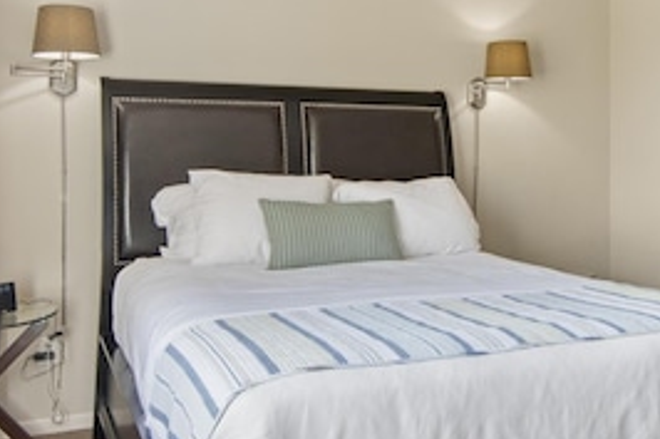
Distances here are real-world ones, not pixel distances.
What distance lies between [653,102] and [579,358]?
2.96m

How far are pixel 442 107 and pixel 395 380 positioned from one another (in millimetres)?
2667

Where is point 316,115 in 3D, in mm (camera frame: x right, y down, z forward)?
(-56, -518, 3899)

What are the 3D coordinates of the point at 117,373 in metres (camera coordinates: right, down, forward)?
(-0.76, 0.55, 3.11)

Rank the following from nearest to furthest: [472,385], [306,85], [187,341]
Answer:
[472,385] < [187,341] < [306,85]

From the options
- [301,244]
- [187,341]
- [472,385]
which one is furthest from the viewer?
[301,244]

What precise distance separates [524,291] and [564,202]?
7.32 ft

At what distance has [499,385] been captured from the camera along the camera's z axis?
1751 mm

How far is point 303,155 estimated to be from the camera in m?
3.87

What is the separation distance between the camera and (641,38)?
4384mm

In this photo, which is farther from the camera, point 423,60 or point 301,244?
point 423,60

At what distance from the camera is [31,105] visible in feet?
11.8

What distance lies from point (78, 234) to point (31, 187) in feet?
0.93

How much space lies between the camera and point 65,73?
3.60 m

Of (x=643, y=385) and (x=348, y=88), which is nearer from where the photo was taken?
(x=643, y=385)

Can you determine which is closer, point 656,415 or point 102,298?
point 656,415

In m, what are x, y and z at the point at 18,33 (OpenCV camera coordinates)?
(-1.33, -0.82, 3.56)

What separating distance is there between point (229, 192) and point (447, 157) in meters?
1.28

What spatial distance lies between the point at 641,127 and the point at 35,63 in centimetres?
320

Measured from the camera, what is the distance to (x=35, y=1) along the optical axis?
11.7 ft

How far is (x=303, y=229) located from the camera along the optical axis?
3.17 m

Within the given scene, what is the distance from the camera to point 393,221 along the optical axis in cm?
336

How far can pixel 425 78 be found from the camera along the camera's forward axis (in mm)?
4213
